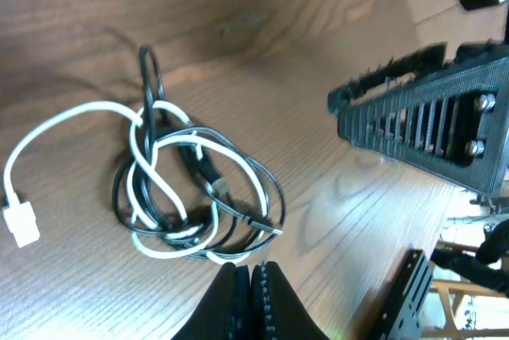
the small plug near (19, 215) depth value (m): 0.19
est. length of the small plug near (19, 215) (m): 0.03
